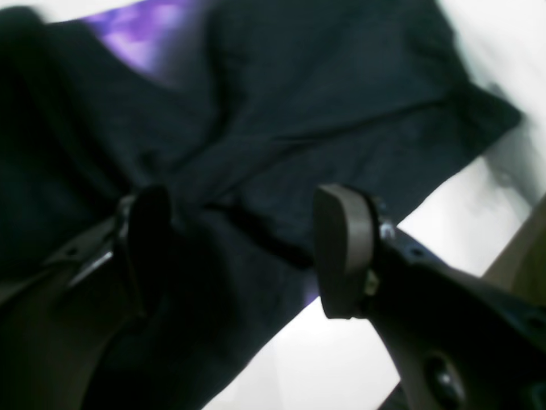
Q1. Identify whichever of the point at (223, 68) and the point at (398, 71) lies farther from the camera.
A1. the point at (398, 71)

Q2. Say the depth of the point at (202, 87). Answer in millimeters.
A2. 163 millimeters

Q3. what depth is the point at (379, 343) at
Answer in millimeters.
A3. 186 millimeters

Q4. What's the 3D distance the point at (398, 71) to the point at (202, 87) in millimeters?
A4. 139 millimeters

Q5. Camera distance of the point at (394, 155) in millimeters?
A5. 213 millimeters

